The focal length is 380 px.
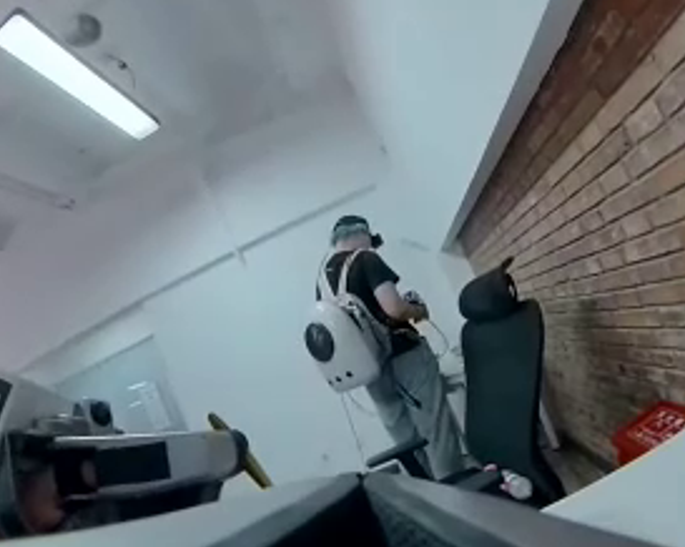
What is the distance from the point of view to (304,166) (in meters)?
3.158

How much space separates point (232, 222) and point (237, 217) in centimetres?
6.1

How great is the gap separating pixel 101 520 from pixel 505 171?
1.546 metres

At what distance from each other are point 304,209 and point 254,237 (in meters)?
0.480

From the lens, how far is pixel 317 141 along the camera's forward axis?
3.175 meters

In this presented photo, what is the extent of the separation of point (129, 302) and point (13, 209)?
1.781 m

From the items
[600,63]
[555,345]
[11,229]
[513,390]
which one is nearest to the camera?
[600,63]

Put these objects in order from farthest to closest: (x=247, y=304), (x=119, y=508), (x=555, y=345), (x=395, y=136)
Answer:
(x=247, y=304) > (x=395, y=136) > (x=555, y=345) > (x=119, y=508)

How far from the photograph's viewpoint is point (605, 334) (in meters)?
1.081

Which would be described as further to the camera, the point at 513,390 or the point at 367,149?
the point at 367,149

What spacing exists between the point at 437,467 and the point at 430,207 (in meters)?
1.519

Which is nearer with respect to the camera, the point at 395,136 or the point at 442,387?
the point at 442,387

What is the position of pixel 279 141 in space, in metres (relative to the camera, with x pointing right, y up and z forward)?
(-0.551, 1.153, 3.213)

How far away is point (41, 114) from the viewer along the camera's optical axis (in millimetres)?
2339

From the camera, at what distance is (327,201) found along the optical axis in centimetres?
309.8

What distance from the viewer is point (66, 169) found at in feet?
9.974

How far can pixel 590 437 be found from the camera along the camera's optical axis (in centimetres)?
151.4

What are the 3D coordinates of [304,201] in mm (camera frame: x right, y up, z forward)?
(-314, 596, 3120)

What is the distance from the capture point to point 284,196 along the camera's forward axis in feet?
10.322

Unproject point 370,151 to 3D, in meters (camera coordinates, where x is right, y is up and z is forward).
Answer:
(0.229, 1.029, 3.115)

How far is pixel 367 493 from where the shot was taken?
10.1 centimetres

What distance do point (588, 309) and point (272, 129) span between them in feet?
9.547

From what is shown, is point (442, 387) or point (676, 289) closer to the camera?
point (676, 289)
